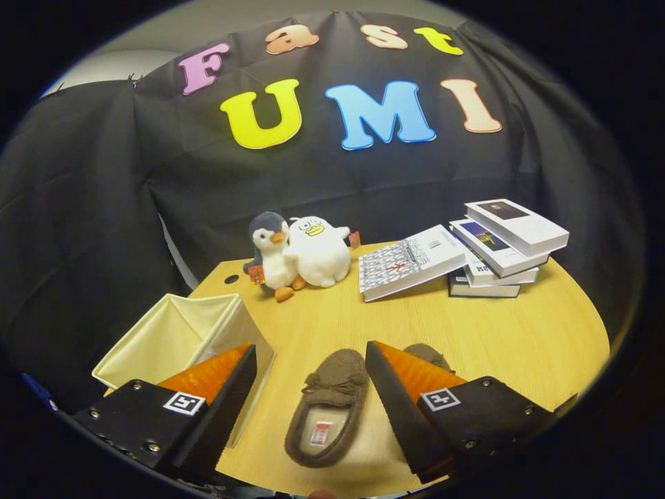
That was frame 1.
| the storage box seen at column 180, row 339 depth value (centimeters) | 35 |
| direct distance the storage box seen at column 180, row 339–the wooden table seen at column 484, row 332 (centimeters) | 59 |
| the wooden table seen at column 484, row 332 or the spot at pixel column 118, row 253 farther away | spot at pixel column 118, row 253 |
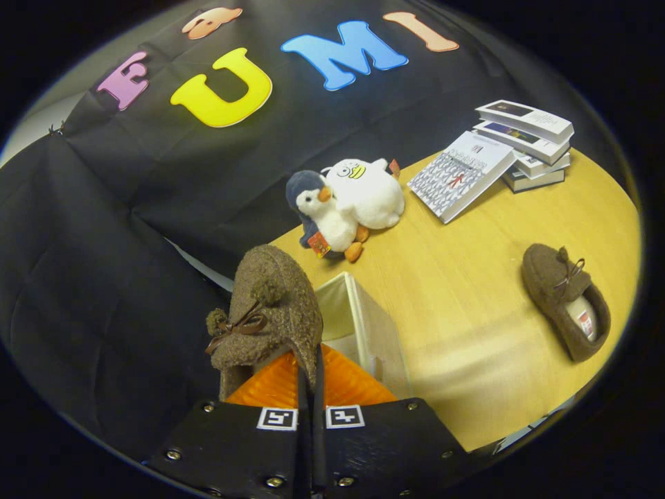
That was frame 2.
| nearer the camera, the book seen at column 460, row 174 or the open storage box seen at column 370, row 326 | open storage box |
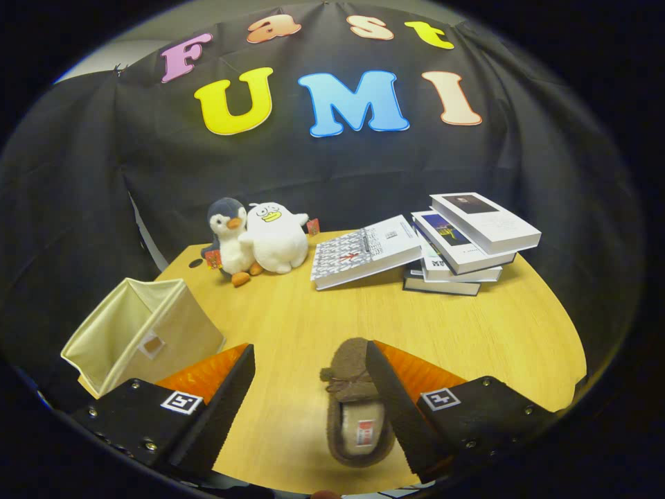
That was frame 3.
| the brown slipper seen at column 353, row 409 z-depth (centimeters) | 22 |
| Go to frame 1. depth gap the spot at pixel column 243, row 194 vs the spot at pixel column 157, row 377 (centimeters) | 55 |
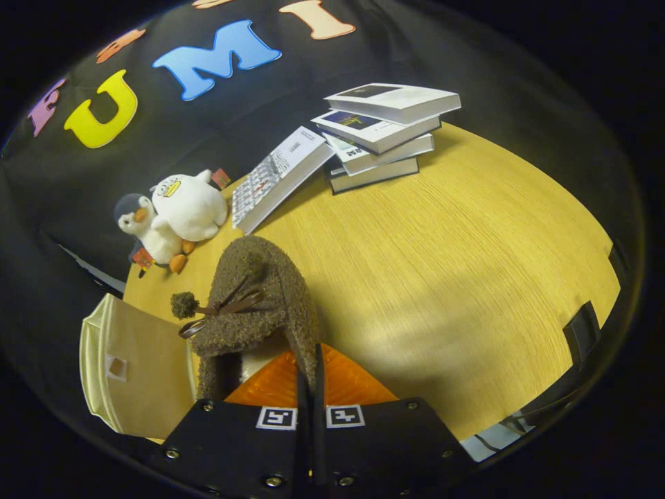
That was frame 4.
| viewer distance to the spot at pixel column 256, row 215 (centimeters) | 40 |
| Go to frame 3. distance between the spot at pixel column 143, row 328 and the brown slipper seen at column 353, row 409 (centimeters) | 30 |
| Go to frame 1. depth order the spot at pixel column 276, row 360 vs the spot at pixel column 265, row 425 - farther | spot at pixel column 276, row 360 |
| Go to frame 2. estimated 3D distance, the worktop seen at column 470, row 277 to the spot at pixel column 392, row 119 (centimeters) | 62 |
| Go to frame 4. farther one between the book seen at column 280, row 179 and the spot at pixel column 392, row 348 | book seen at column 280, row 179 |
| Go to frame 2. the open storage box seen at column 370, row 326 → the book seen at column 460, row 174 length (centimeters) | 41 |
